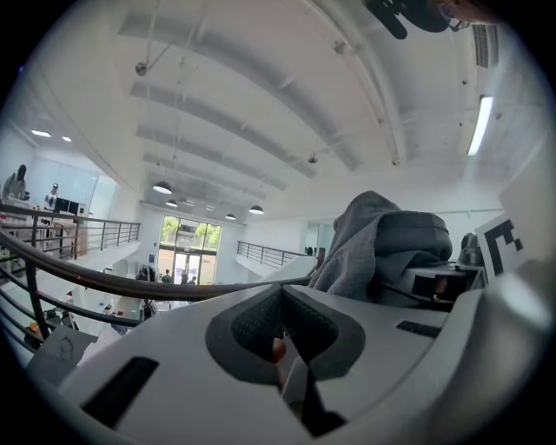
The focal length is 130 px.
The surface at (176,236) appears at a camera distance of 545 cm.
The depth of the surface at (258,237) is 610 cm.
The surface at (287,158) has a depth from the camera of 361 cm.
